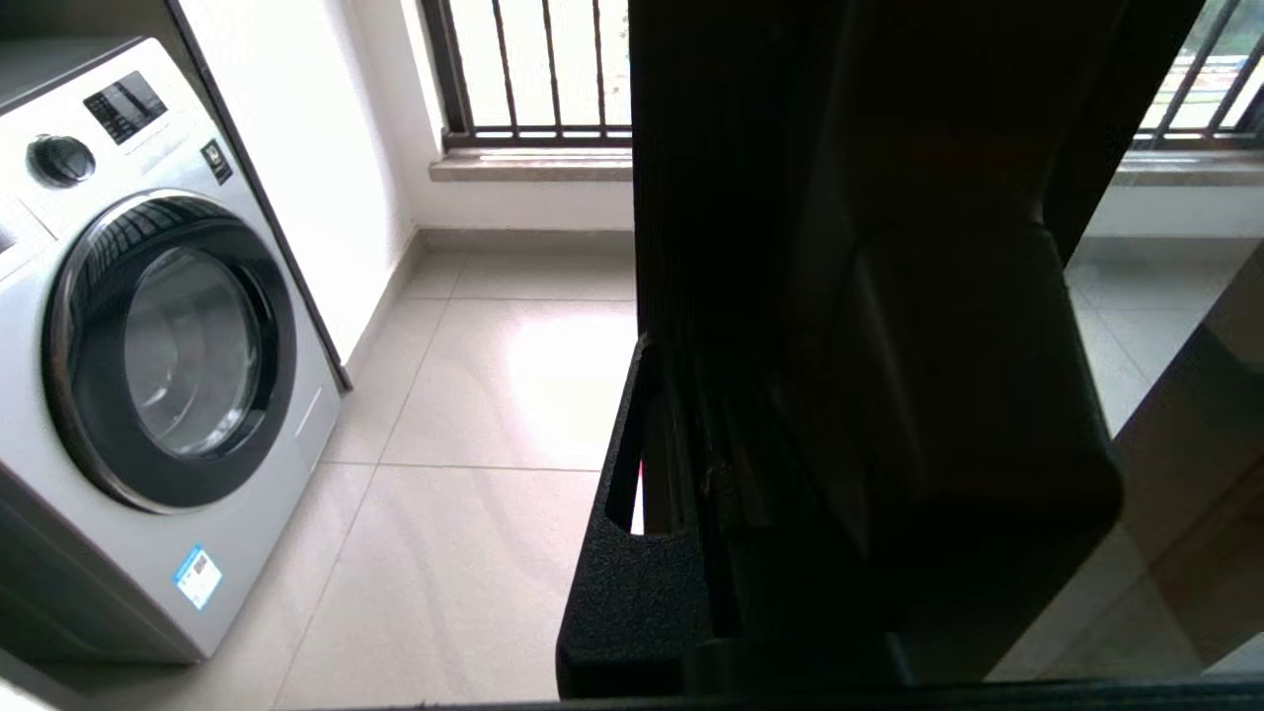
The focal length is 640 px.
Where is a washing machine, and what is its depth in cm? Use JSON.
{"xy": [169, 391], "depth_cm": 93.5}
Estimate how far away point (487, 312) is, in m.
1.79
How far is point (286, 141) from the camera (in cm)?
127.8
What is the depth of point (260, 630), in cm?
116.1
